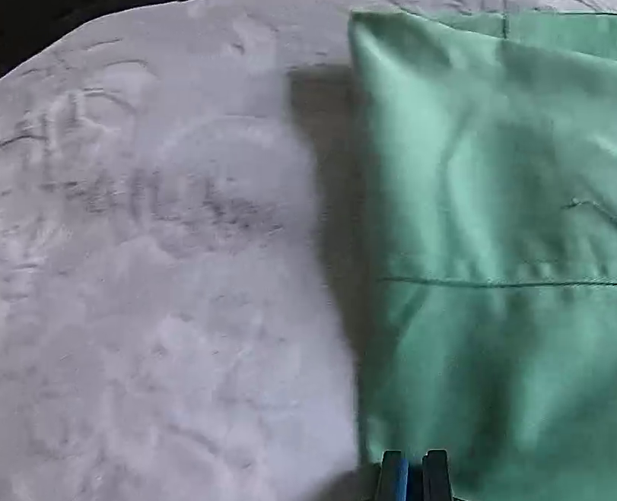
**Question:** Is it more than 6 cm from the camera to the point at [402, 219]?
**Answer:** yes

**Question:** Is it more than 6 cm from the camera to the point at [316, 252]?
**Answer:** yes

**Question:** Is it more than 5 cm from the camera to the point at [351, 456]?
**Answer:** yes

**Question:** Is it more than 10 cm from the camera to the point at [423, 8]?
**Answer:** yes

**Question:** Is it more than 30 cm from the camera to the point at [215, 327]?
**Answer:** no

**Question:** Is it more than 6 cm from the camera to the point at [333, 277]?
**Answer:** yes

